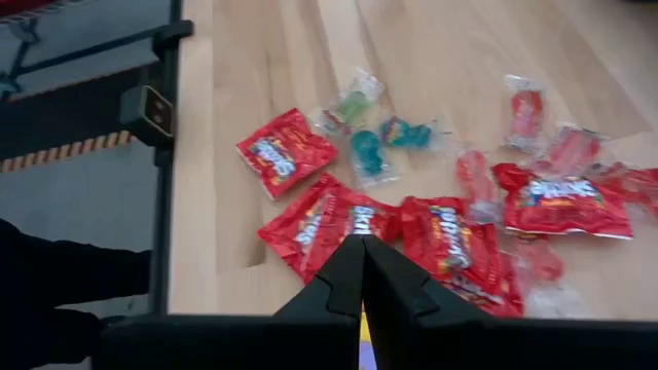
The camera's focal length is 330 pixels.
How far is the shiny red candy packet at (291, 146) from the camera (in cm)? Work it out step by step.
True size ~ 6.3 cm
Opposite edges: (256, 170), (312, 133)
Apparent size = sqrt((312 - 256)**2 + (170 - 133)**2) = 67 px
Depth = focal length * true size / apparent size = 330 * 6.3 / 67 = 31.0 cm
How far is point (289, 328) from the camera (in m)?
0.034
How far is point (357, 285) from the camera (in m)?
0.070
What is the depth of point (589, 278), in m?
0.230
